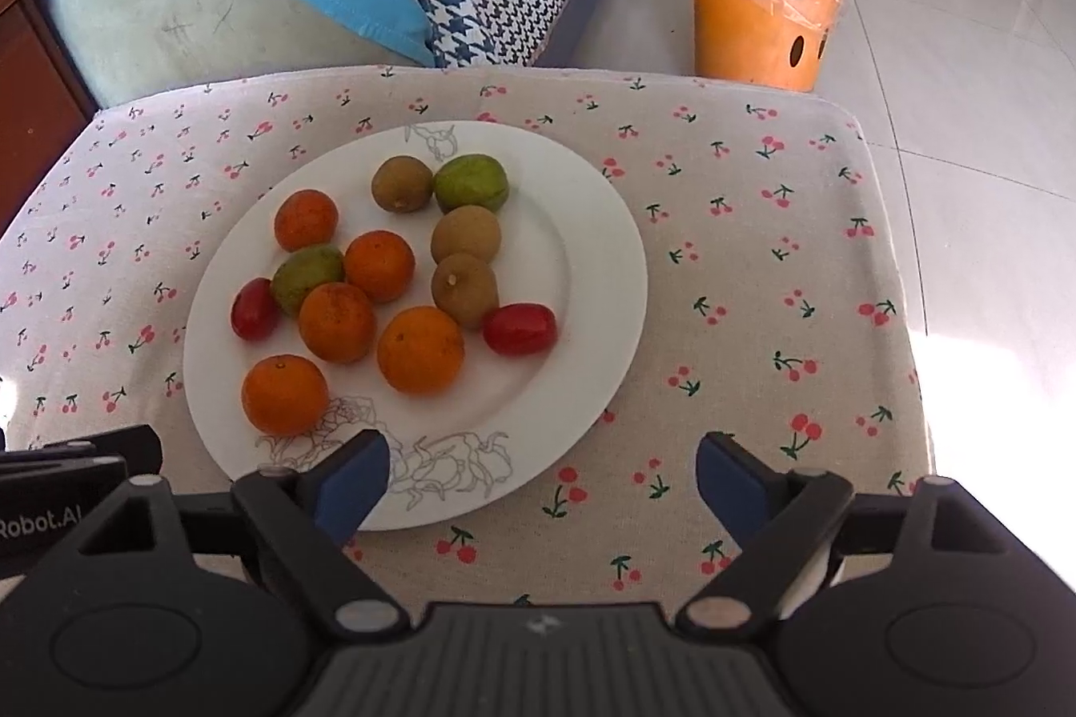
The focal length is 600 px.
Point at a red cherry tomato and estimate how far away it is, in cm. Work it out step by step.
Pixel: (516, 327)
Edges: (483, 329), (556, 329)
Size in the image = 556 − 483 = 73 px
Real size ≈ 2.7 cm
Depth = focal length × real size / size in the image = 600 × 2.7 / 73 = 22.2 cm
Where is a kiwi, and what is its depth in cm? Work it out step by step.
Pixel: (463, 287)
Edges: (438, 264), (490, 311)
Size in the image = √((490 − 438)² + (311 − 264)²) = 70 px
Real size ≈ 2.7 cm
Depth = focal length × real size / size in the image = 600 × 2.7 / 70 = 23.1 cm
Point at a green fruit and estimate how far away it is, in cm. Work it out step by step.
Pixel: (471, 179)
Edges: (435, 184), (507, 182)
Size in the image = √((507 − 435)² + (184 − 182)²) = 72 px
Real size ≈ 3.2 cm
Depth = focal length × real size / size in the image = 600 × 3.2 / 72 = 26.7 cm
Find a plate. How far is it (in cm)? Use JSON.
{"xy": [463, 446], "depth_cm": 20.3}
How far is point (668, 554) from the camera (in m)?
0.184
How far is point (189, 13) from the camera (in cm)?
32.7
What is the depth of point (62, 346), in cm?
25.8
